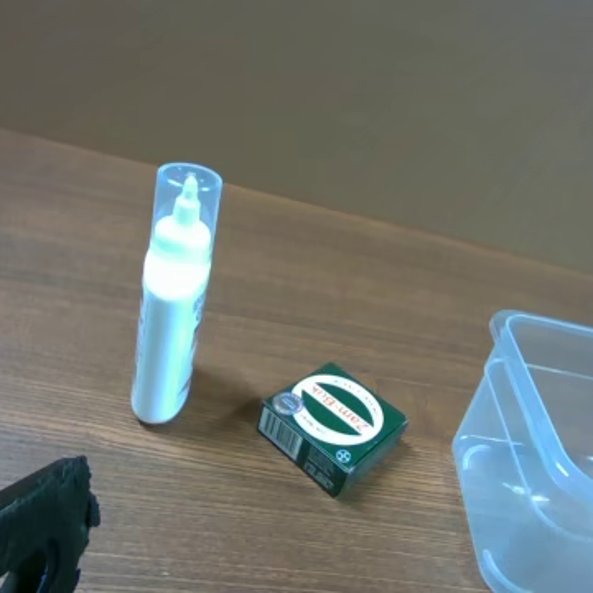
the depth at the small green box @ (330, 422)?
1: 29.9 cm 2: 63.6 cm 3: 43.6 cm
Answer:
1
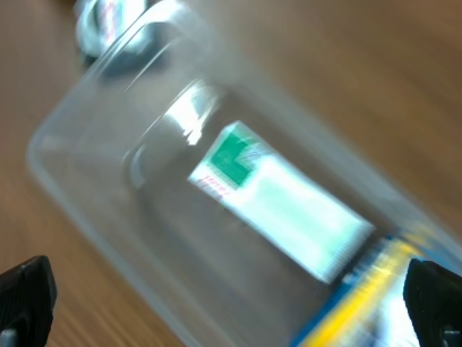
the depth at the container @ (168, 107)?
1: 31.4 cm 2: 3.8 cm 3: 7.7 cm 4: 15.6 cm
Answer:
1
